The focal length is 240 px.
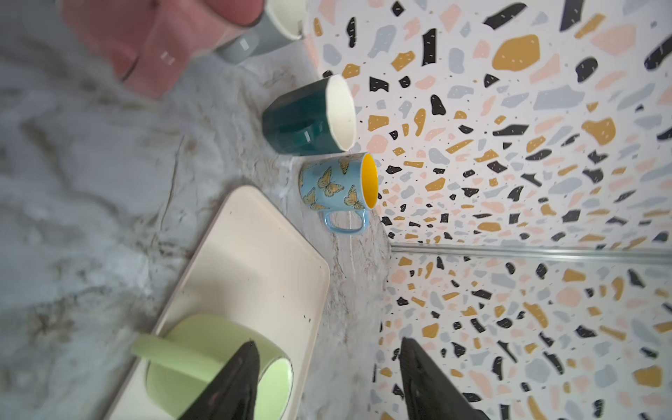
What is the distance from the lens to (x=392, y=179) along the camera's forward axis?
0.692 m

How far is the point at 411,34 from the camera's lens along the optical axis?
0.399 metres

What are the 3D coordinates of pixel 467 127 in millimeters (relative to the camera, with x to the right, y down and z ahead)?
(293, -187, 509)

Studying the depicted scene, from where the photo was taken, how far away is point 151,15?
11.9cm

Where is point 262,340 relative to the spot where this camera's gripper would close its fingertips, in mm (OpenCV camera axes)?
(-61, 49, 117)

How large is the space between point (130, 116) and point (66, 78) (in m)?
0.038

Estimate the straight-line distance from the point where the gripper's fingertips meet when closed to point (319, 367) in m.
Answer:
0.427

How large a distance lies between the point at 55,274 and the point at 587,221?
1.008 meters

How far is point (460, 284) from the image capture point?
84.7 centimetres

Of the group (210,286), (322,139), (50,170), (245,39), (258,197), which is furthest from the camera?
(258,197)

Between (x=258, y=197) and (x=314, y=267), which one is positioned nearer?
(x=258, y=197)

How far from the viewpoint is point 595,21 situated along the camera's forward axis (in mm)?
336

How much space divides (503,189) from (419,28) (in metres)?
0.446

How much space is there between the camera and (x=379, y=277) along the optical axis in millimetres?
799

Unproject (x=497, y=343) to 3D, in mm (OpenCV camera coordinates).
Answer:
(514, 356, 733)

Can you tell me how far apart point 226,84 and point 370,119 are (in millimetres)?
352

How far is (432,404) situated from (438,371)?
0.011 metres

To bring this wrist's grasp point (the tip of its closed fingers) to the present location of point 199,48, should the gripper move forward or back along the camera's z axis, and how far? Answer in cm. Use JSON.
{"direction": "forward", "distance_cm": 4.6}

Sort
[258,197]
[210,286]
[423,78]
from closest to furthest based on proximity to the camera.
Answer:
[210,286] → [258,197] → [423,78]

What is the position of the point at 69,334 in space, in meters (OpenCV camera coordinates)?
(-0.185, 0.074, 0.166)

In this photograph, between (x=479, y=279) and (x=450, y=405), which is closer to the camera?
(x=450, y=405)

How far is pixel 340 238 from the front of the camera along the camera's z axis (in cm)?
54.1

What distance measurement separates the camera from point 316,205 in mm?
400

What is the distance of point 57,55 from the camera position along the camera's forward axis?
0.162m

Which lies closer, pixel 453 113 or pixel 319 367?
pixel 319 367

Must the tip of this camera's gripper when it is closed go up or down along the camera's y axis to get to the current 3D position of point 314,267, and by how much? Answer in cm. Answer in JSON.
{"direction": "down", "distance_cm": 3.0}

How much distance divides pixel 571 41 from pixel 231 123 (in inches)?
20.06
